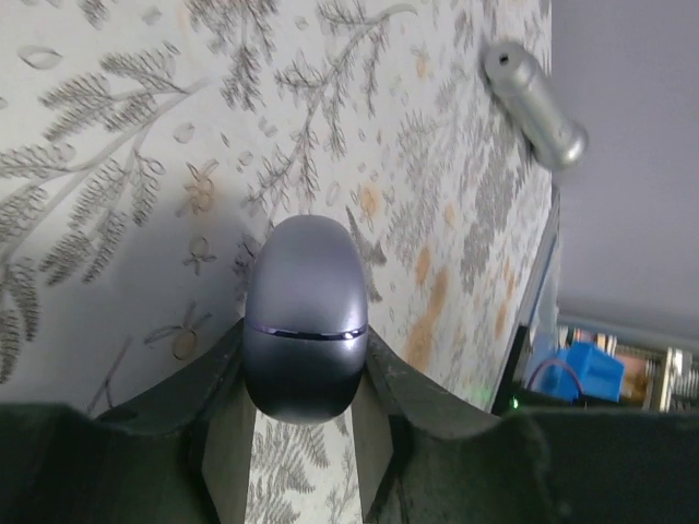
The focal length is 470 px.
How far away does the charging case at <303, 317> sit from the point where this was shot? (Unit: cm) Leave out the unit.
9.3

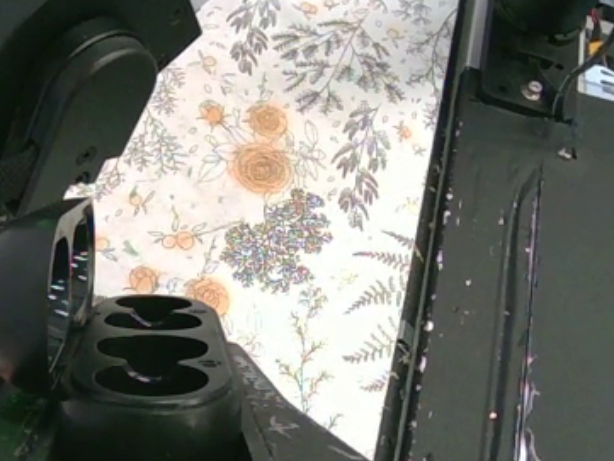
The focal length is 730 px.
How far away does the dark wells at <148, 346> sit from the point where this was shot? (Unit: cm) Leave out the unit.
12.3

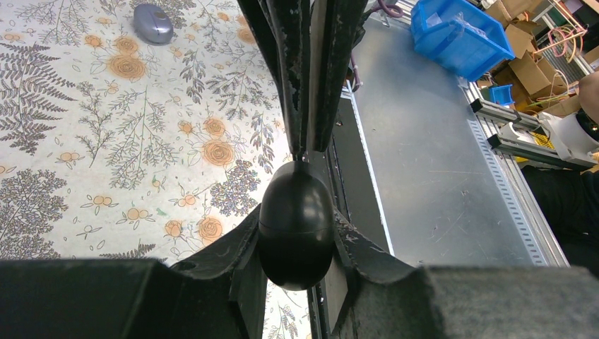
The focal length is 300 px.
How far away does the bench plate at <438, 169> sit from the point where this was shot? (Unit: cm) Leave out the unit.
58.4

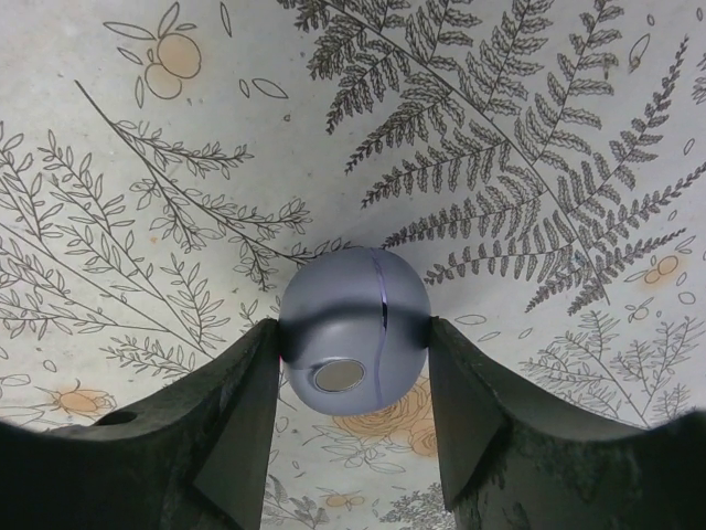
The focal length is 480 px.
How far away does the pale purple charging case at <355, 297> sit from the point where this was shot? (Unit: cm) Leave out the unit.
13.3

